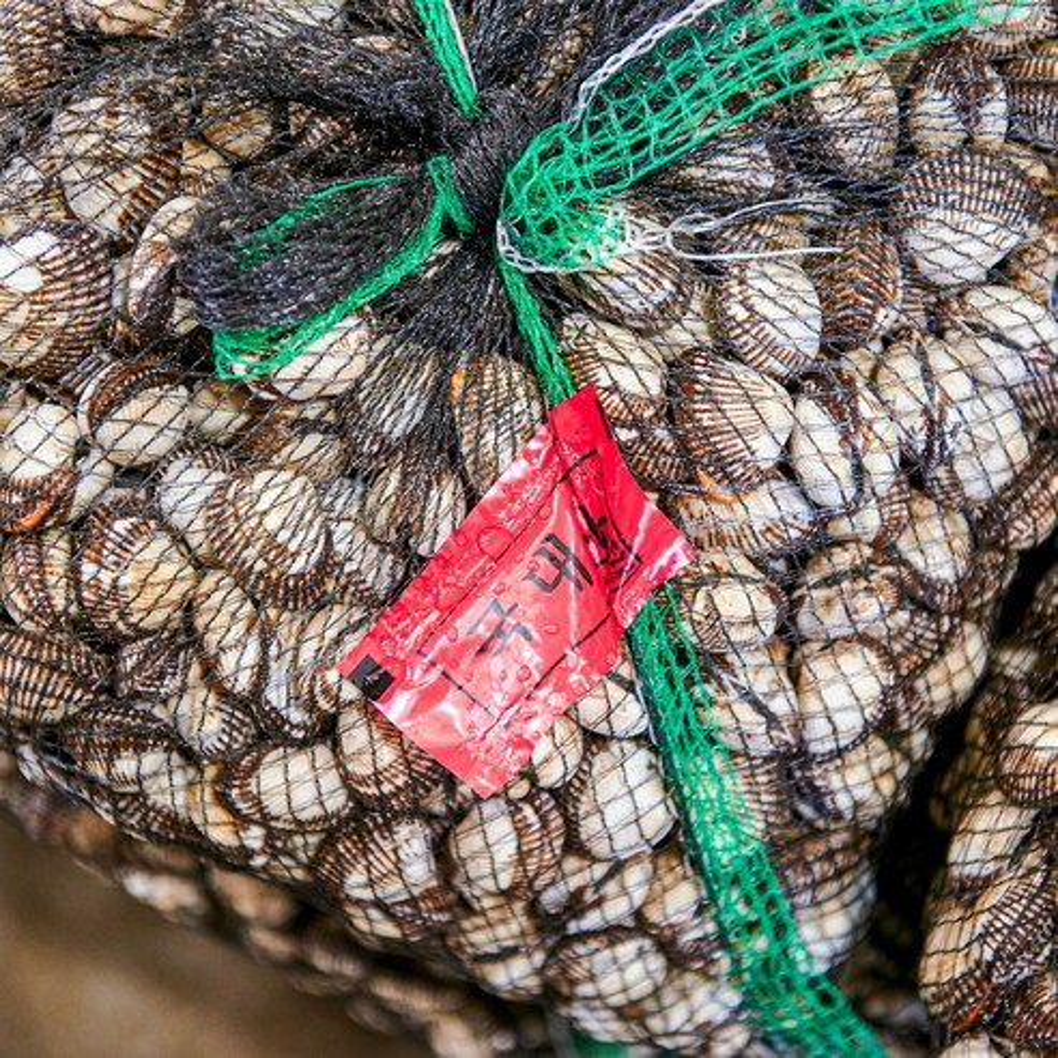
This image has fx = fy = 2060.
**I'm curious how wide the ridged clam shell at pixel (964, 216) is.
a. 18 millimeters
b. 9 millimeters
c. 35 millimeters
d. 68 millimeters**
c

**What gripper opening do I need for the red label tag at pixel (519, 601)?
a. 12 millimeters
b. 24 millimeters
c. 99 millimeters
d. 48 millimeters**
d

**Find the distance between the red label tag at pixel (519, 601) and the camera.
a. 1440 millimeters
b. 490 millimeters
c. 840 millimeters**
b

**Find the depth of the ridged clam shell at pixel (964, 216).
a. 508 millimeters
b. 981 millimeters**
a

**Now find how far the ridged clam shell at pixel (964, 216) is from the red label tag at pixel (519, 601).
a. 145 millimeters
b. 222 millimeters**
a

